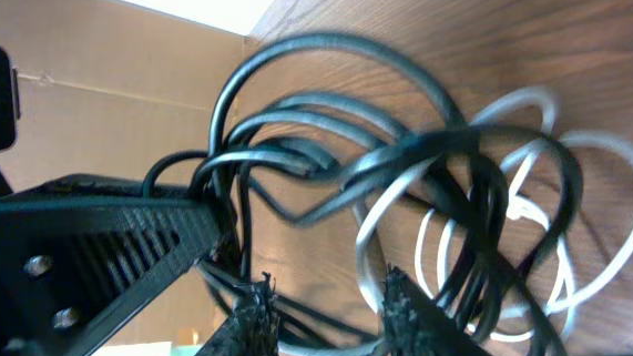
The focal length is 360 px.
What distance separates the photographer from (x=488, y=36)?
260 mm

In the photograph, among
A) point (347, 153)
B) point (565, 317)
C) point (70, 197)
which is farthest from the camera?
point (347, 153)

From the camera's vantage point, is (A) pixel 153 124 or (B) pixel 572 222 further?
(A) pixel 153 124

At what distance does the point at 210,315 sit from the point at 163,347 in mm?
127

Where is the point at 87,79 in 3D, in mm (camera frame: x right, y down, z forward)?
(-516, -222, 803)

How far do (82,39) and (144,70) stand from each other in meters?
0.139

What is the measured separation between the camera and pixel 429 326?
0.066 meters

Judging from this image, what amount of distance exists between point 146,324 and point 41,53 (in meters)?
0.650

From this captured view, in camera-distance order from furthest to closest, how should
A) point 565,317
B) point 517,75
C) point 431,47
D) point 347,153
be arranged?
point 347,153
point 431,47
point 517,75
point 565,317

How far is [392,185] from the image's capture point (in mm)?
106

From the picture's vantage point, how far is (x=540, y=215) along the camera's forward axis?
0.696ft

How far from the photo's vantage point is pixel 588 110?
0.196 metres

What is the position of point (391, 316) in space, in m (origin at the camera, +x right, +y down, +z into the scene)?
(0.016, 0.029, 0.075)

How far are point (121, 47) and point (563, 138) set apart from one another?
0.913 m

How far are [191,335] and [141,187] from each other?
0.891 metres

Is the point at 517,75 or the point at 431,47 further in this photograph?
the point at 431,47

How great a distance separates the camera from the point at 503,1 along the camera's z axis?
25.2cm

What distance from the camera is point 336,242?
421 millimetres

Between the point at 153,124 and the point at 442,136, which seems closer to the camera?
the point at 442,136

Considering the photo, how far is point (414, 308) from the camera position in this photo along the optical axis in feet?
0.238

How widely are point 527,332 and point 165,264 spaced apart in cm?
20.6

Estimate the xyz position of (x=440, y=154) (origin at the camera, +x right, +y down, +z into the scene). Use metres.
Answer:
(0.037, -0.007, 0.107)

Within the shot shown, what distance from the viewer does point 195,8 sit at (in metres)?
0.859
